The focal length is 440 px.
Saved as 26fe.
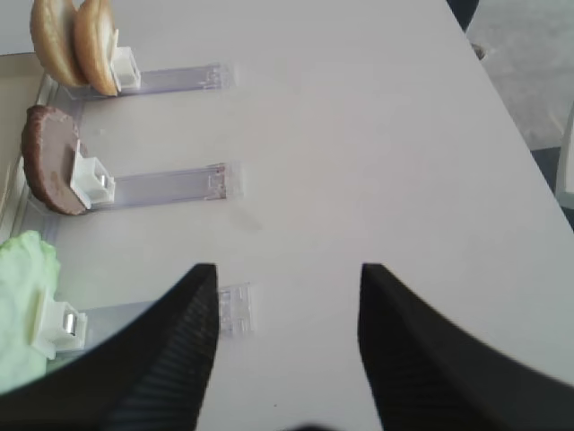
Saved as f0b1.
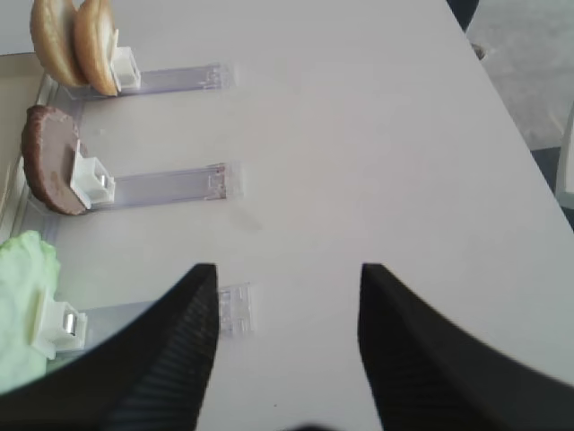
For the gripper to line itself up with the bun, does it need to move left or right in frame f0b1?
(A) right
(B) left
B
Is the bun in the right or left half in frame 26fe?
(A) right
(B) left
B
